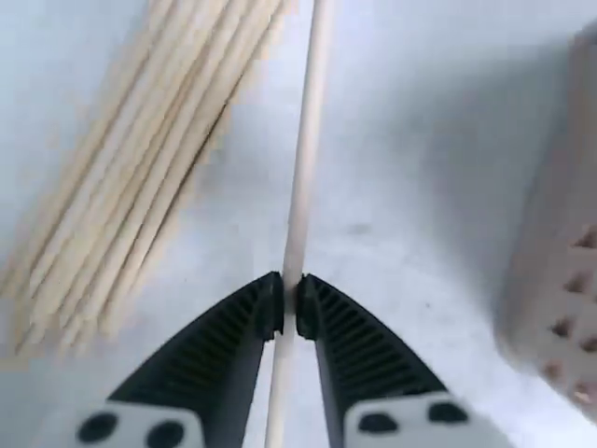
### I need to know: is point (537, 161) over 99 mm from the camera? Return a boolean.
True

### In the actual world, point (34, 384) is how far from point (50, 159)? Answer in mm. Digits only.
101

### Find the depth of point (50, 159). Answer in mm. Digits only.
177

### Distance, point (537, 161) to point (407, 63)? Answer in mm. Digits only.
65

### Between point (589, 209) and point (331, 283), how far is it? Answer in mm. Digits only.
101

